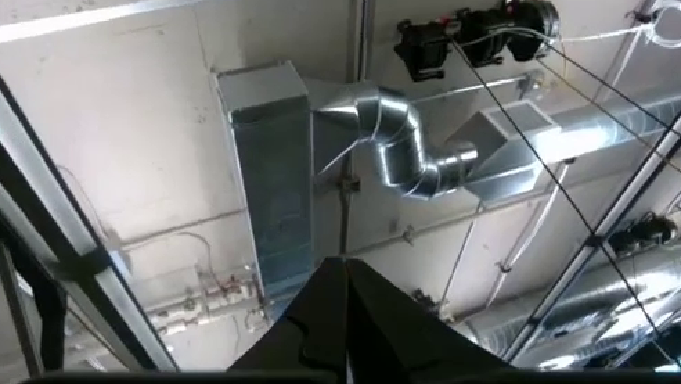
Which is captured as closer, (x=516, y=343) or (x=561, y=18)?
(x=561, y=18)

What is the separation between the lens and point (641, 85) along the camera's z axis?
94.00 inches

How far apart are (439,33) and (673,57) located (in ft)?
4.338

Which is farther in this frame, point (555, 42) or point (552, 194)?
point (552, 194)

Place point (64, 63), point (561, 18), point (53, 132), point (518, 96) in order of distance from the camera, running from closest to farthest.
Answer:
point (64, 63), point (53, 132), point (561, 18), point (518, 96)

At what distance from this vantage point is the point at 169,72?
150.2cm

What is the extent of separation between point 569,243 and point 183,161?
292.4cm

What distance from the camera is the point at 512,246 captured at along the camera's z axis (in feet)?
10.784

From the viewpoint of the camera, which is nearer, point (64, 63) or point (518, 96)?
point (64, 63)

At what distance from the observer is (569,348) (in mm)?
4045

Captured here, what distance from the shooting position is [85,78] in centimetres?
140.6

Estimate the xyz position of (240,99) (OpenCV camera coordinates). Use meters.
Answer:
(-0.355, -0.326, 1.562)

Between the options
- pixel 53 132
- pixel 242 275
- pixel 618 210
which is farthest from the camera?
pixel 618 210

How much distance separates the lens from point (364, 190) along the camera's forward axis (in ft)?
7.893

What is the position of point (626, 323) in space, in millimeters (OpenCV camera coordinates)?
(2456, 1137, 4044)

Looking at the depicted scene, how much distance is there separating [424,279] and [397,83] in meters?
1.720

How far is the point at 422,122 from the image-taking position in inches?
78.97

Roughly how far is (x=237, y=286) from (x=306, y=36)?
1.433 meters

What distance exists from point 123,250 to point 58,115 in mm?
736

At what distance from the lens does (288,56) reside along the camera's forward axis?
1.650 metres

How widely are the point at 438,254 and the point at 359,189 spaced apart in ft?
3.266

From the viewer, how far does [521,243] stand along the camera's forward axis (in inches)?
128.31

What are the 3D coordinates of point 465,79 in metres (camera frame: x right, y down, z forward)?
(0.567, -0.512, 2.111)
